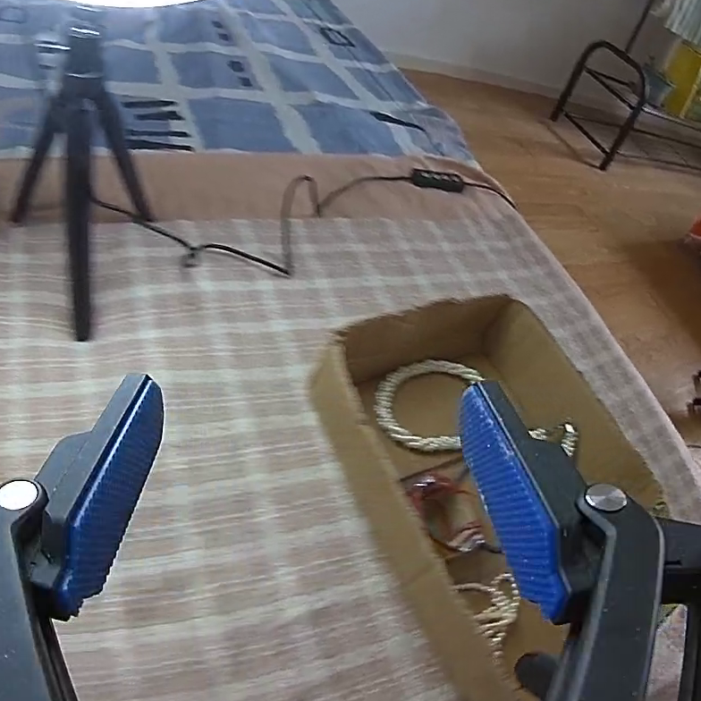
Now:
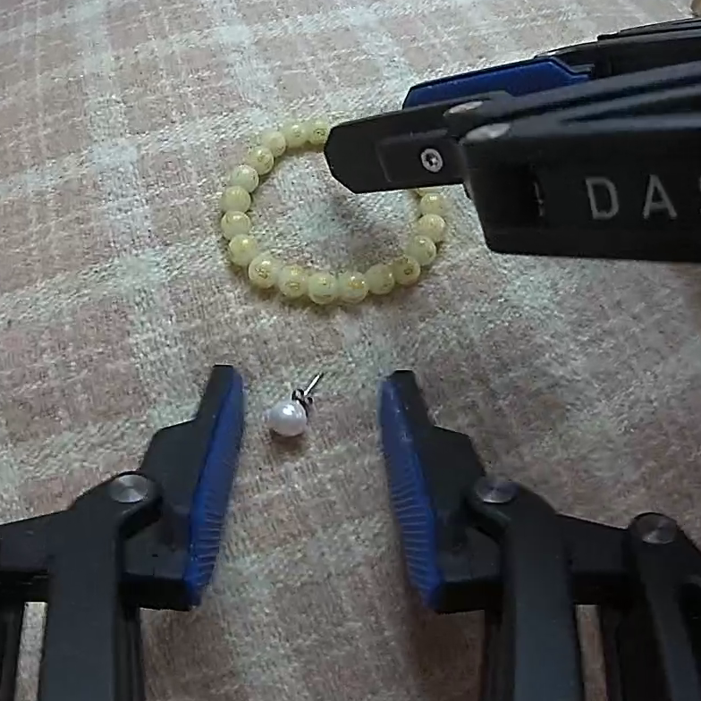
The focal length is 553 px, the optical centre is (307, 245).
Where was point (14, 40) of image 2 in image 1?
out of view
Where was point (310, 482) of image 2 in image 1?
out of view
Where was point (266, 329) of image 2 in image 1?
out of view
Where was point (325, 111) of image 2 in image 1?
out of view
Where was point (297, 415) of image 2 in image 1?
out of view
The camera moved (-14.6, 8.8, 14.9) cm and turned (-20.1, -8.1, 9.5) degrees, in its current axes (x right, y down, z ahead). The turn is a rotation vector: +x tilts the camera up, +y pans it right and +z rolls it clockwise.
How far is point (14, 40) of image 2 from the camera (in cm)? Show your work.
In image 1: out of view, so can't triangulate
Depth ≈ 17.7 cm
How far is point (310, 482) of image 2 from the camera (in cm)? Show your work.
In image 1: out of view, so can't triangulate
Depth ≈ 11.2 cm
